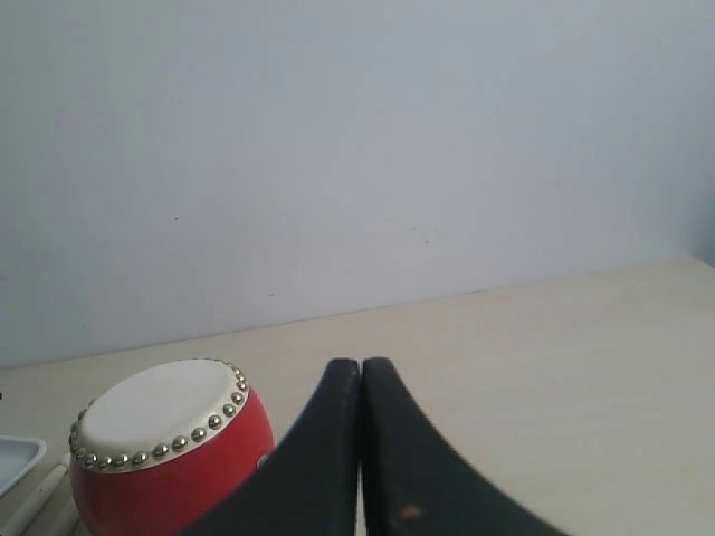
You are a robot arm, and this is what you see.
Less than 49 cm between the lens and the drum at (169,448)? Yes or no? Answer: Yes.
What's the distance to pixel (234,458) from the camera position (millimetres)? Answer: 359 mm.
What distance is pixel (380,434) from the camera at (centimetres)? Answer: 8.5 cm.
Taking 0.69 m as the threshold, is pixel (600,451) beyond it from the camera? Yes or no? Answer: No.
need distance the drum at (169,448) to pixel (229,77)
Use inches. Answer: 15.6 in.
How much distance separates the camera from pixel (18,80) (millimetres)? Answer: 588 mm.
